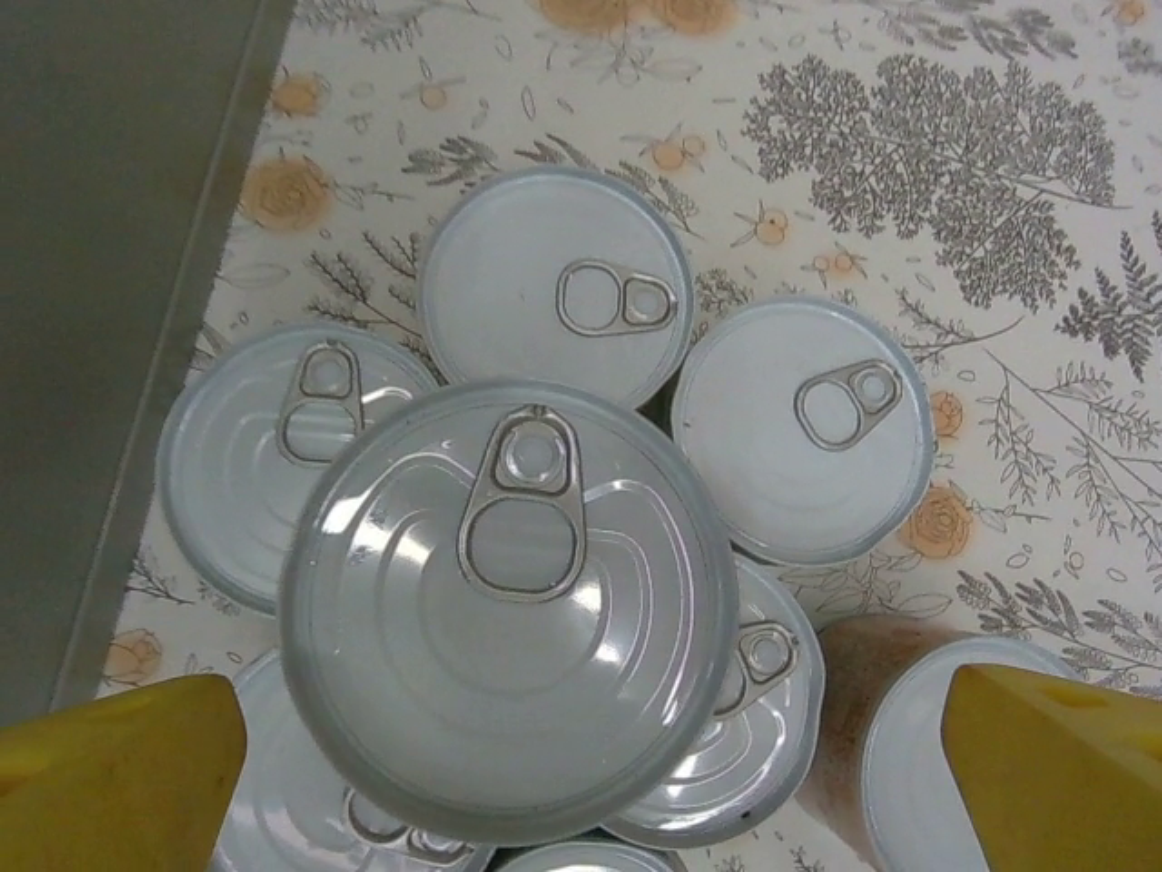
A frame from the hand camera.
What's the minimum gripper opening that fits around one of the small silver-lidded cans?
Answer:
One of the small silver-lidded cans measures 2.9 inches across.
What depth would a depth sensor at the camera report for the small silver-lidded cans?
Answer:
The small silver-lidded cans are at a depth of 4.5 inches.
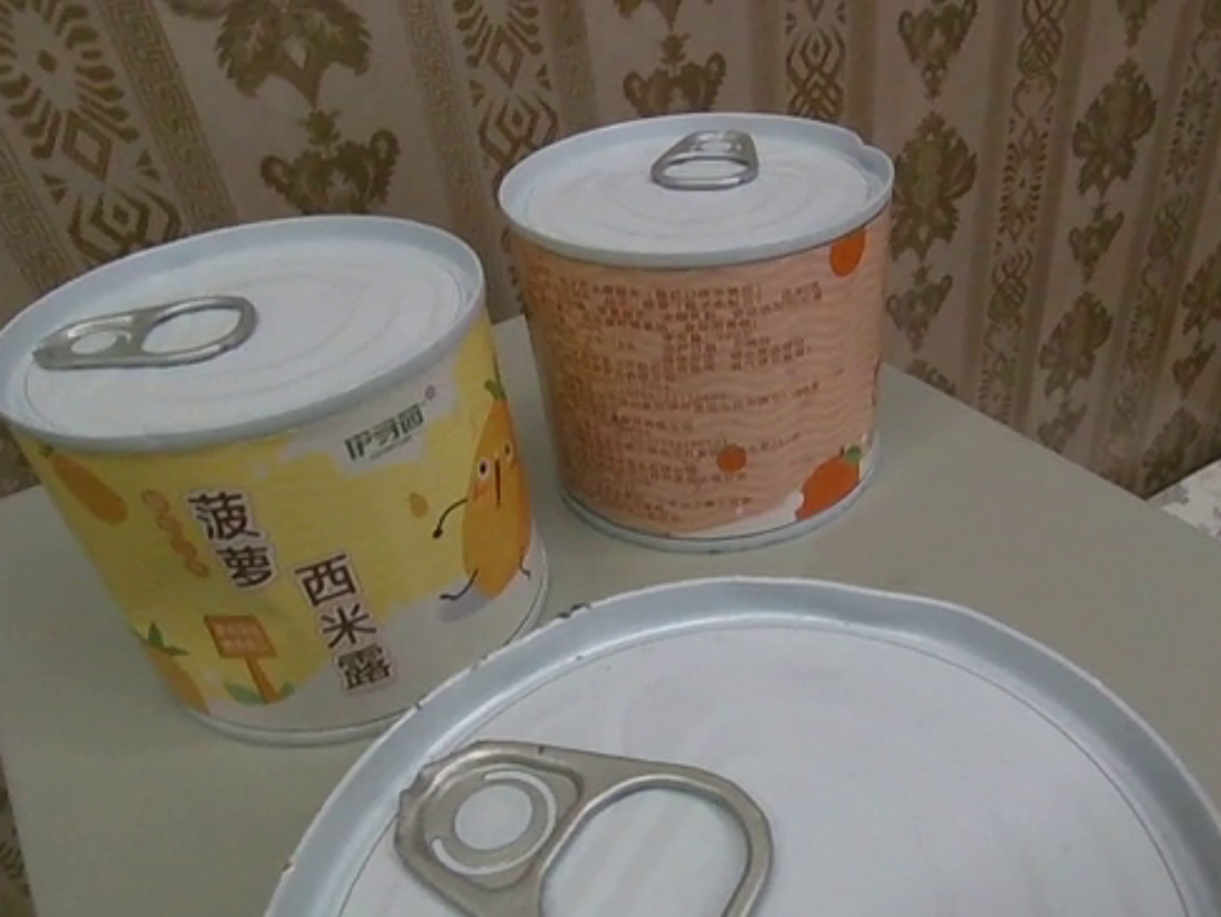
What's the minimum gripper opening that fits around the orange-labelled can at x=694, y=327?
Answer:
The orange-labelled can at x=694, y=327 measures 2.7 inches across.
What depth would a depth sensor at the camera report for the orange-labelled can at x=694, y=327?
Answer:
The orange-labelled can at x=694, y=327 is at a depth of 6.6 inches.
